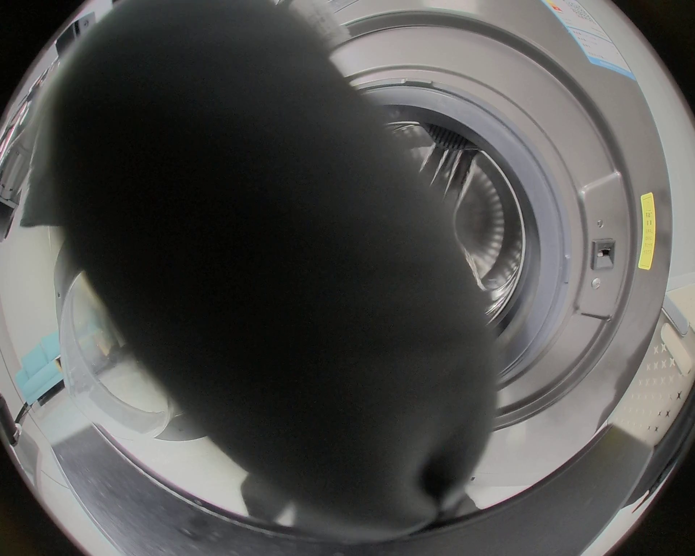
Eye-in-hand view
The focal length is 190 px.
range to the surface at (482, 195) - 0.316m
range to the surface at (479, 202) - 0.323m
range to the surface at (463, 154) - 0.300m
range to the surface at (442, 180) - 0.337m
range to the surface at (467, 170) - 0.311m
